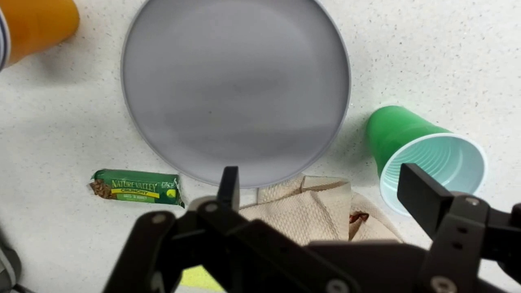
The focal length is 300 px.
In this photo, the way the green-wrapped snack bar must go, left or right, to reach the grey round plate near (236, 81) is right.
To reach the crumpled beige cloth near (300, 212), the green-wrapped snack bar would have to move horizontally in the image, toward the right.
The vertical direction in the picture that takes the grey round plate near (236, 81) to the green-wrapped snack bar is down.
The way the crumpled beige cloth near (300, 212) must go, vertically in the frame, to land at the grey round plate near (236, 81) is up.
